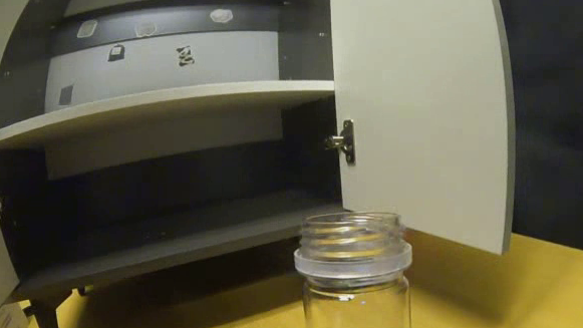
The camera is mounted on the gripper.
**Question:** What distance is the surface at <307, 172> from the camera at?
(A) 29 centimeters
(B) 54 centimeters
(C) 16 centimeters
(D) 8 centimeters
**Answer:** B

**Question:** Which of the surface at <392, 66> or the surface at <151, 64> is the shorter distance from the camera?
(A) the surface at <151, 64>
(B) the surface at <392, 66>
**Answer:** B

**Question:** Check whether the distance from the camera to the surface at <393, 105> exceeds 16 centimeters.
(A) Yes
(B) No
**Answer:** A

